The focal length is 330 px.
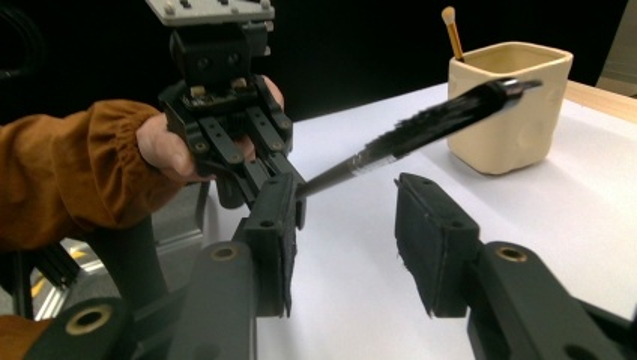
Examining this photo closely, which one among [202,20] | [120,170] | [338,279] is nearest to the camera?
[202,20]

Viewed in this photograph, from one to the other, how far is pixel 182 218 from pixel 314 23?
1.15 m

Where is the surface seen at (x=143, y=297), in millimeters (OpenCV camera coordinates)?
(-262, 178, 487)

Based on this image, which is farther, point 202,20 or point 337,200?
point 337,200

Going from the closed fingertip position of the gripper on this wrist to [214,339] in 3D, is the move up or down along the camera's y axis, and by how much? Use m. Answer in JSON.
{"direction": "down", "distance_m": 0.019}

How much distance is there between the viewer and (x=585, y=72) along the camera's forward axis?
3.651 ft

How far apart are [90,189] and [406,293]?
302 millimetres

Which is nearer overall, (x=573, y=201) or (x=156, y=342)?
(x=156, y=342)

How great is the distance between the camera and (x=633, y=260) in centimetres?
23.2

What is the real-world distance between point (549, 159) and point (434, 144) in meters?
0.12

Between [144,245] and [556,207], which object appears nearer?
[556,207]

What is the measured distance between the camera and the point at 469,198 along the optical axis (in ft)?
1.04

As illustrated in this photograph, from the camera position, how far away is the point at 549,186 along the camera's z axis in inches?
12.19

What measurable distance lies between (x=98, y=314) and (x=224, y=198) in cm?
21.9

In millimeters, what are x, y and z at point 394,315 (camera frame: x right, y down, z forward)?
(55, 98, 233)

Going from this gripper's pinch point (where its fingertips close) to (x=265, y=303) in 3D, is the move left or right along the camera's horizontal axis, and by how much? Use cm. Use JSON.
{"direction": "left", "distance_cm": 2.2}

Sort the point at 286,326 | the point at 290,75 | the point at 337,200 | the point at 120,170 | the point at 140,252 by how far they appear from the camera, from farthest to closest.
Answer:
the point at 290,75, the point at 140,252, the point at 337,200, the point at 120,170, the point at 286,326

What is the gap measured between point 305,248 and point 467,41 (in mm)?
902

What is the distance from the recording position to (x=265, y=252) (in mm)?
78

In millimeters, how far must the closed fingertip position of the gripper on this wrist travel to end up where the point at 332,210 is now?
232

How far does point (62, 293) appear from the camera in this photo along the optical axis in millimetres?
1266

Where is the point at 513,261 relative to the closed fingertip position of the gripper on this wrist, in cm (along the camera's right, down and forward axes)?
(2.7, 0.9, -5.2)

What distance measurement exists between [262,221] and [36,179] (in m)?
0.36

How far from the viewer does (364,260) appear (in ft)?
0.92

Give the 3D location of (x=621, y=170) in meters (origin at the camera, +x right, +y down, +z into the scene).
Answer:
(0.289, -0.009, 0.309)

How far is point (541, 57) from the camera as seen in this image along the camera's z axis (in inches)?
12.32

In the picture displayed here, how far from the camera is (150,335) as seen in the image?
0.07 metres
